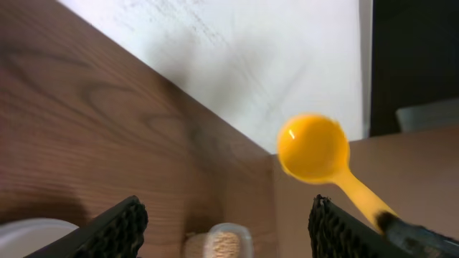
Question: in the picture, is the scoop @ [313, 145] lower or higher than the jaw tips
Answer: Higher

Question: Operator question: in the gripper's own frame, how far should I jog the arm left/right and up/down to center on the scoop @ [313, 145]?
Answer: Right: 0.083 m, down: 0.046 m

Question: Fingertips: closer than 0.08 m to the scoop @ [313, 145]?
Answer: Nope

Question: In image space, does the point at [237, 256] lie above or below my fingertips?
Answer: Below

